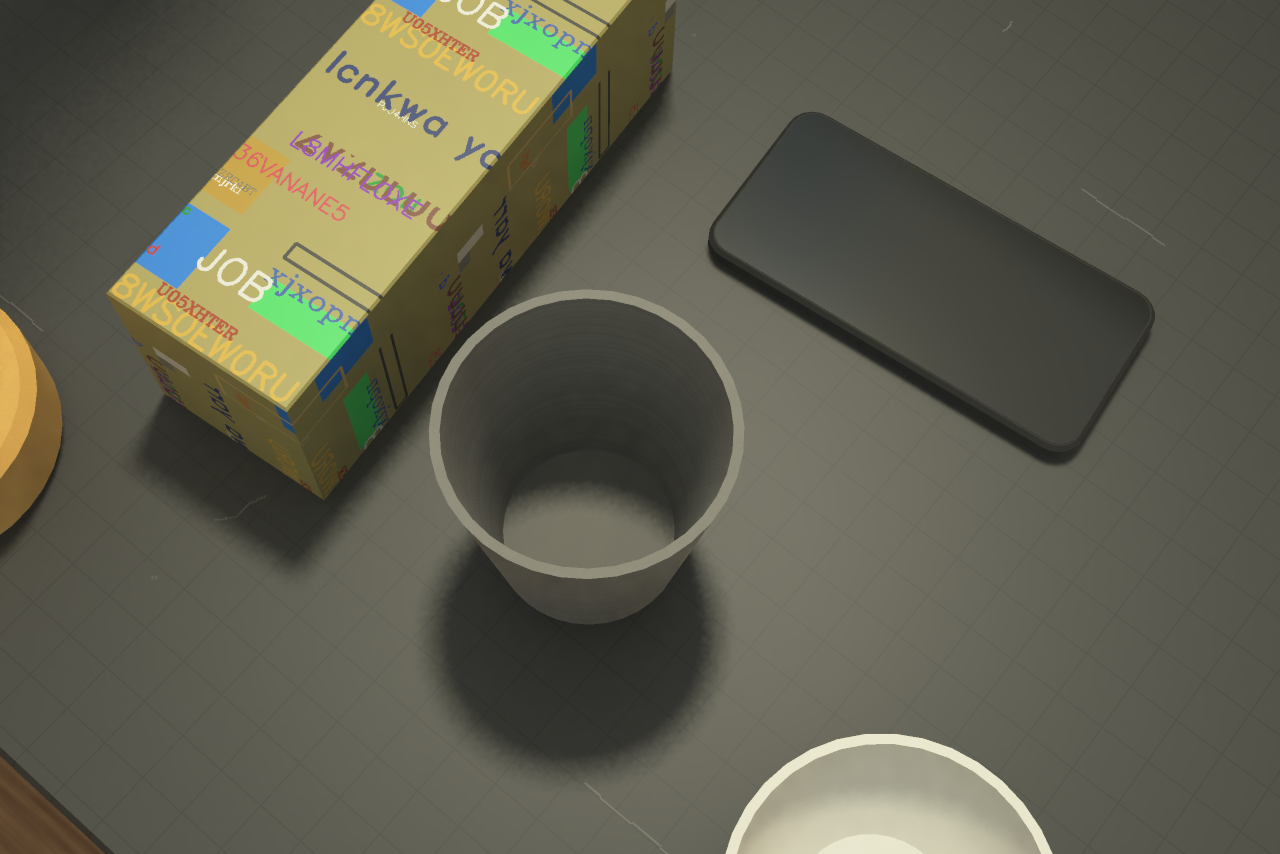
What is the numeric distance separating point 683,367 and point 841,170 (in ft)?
0.45

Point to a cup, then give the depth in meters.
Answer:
(586, 448), 0.549 meters

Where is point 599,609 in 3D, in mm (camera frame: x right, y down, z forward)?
(-12, 55, 501)

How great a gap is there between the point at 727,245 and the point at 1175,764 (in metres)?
0.22

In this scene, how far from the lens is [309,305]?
49.3 cm

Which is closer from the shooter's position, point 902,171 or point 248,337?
point 248,337

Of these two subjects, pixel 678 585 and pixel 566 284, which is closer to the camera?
pixel 678 585

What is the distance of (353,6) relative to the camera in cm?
62.4

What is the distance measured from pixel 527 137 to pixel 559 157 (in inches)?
1.43

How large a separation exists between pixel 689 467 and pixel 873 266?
0.366 ft

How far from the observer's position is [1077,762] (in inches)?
20.31

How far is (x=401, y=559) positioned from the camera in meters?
0.54

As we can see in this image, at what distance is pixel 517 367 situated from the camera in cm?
49.8

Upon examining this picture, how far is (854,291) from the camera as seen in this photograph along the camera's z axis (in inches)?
22.48

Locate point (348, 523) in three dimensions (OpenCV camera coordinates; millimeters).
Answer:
(-95, 31, 542)

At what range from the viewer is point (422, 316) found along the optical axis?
53.1 cm

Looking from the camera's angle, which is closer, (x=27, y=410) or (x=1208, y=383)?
(x=27, y=410)

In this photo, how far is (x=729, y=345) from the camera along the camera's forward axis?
571 mm
